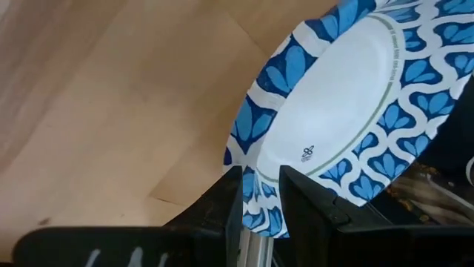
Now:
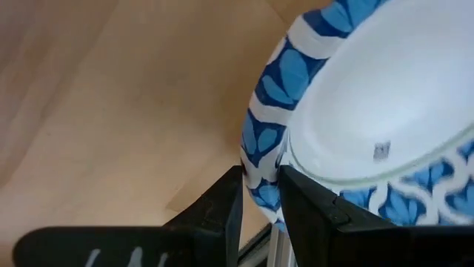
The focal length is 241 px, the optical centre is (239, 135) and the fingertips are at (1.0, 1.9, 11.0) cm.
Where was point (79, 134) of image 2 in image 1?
[74, 128]
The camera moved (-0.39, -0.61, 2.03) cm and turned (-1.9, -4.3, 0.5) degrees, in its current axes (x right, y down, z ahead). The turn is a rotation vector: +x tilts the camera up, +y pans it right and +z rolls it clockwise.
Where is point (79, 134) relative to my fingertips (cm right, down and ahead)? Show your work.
Same point in image 1: (74, 128)
Lens distortion: small
Without the rotation = (74, 128) rotated by (1.9, 4.3, -0.5) degrees = (99, 122)
Disparity in x = 99 - 79 = 20 px
Pixels from centre = 99 - 239 = -140 px
Depth = (focal length * move right - pixels from centre * move ahead) / disparity = (241 * (-0.39) - (-140) * 2.03) / 20 = (-93.99 - (-284.2)) / 20 = 190.21 / 20 = 9.5 cm
Right of the camera = (x - centre x) * depth / focal length = (79 - 239) * 9.5 / 241 = -6.3 cm
Down from the camera = (y - centre y) * depth / focal length = (134 - 135) * 9.5 / 241 = 0.0 cm
From the fingertips = (right, down, depth) - fingertips = (-6.3, 0.0, 9.5) - (1.0, 1.9, 11.0) = (-7.3, -1.9, -1.5) cm
Between the fingers? no
